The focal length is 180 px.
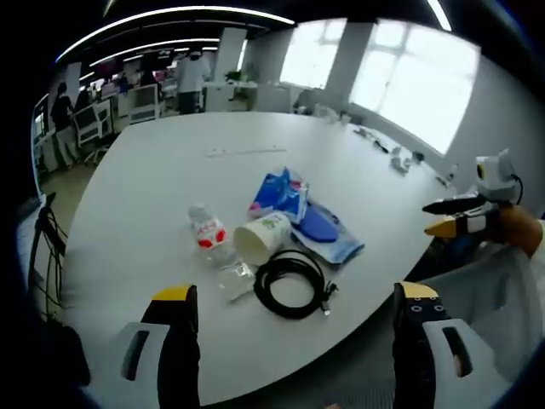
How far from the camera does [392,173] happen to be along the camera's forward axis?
30.89 inches

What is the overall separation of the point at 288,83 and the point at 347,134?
10.734 feet

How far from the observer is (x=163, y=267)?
23.2cm

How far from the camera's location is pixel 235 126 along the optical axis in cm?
74.8

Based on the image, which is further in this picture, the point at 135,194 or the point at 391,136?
the point at 391,136

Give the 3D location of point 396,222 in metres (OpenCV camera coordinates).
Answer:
(0.317, 0.037, 0.477)

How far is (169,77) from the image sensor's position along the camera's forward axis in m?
2.06

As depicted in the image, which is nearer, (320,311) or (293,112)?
(320,311)

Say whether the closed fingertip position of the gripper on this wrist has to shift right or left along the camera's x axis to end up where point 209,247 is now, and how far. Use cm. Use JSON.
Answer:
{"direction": "left", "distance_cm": 11.1}

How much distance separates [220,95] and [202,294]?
3109mm

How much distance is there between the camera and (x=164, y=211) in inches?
12.42

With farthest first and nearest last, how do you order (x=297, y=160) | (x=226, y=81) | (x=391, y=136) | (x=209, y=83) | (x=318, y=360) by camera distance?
1. (x=226, y=81)
2. (x=209, y=83)
3. (x=391, y=136)
4. (x=297, y=160)
5. (x=318, y=360)

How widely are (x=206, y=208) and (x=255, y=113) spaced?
876mm

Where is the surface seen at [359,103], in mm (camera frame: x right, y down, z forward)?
(1059, -1634, 2277)

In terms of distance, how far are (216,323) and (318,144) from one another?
0.78 meters

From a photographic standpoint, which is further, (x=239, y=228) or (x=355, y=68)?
(x=355, y=68)

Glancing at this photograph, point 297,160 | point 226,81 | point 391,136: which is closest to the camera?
point 297,160

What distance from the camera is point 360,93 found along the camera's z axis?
219.6 centimetres

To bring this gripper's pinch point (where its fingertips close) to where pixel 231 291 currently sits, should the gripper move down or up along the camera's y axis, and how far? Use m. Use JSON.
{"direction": "down", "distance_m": 0.071}

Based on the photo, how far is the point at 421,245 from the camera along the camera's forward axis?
426 millimetres

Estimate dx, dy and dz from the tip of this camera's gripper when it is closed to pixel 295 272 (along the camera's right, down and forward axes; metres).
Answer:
(0.012, 0.054, 0.170)

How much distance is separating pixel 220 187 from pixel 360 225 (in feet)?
1.17

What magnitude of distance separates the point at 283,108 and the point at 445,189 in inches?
79.00

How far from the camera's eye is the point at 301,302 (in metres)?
0.26

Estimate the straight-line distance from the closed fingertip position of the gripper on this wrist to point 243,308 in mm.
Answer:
153

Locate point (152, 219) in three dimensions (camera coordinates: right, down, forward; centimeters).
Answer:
(-28.2, 1.8, 29.2)

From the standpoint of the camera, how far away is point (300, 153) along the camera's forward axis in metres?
0.66
